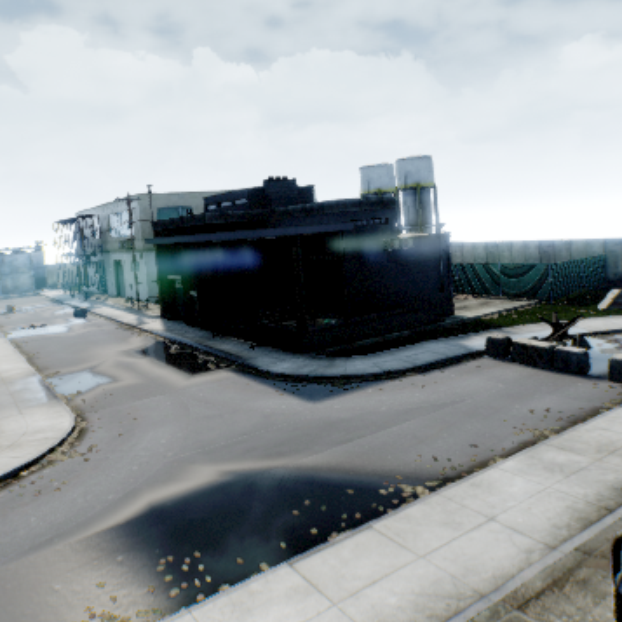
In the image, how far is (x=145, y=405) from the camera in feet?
68.7

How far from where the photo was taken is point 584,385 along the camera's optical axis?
19.3 m

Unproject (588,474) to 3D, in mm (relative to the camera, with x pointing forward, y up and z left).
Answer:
(12761, -3509, -6021)

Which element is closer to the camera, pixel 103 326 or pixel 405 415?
pixel 405 415

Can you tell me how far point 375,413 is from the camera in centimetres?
1818

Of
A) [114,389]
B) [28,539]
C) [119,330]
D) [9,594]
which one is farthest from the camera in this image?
[119,330]

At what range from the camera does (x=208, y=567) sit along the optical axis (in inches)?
424

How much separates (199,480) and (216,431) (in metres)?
3.33

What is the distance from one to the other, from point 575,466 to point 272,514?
6.91m

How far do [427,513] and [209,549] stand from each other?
434 centimetres

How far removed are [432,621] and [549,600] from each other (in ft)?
6.02

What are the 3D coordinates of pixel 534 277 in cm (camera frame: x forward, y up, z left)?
(3598, 223, -1422)

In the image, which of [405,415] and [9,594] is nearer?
[9,594]

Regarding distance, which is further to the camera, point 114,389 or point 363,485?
point 114,389

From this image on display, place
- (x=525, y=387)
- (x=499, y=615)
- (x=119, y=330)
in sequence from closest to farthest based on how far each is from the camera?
1. (x=499, y=615)
2. (x=525, y=387)
3. (x=119, y=330)

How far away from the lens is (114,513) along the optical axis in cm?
1305

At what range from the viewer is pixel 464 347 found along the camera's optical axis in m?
25.1

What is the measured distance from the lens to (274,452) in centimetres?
1578

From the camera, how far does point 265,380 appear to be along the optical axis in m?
23.0

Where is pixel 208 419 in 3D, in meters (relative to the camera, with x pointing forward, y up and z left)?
(18.90, -3.51, 3.44)

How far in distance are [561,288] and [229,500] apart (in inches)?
1156

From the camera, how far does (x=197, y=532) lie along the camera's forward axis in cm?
1200

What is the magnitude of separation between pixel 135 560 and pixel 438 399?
11.1 m
